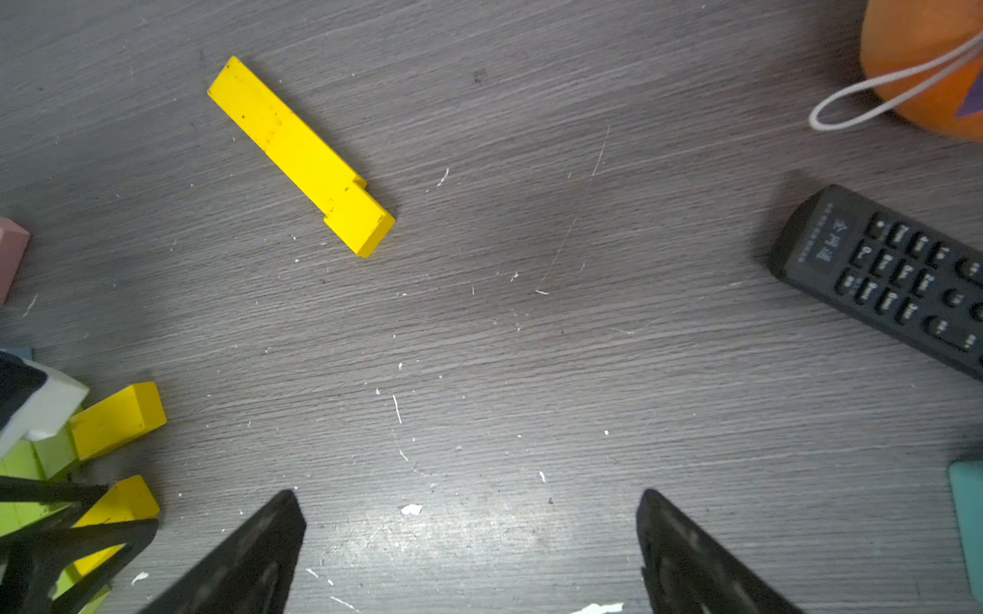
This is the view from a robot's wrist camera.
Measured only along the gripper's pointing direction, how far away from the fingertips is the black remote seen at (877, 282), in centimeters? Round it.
8

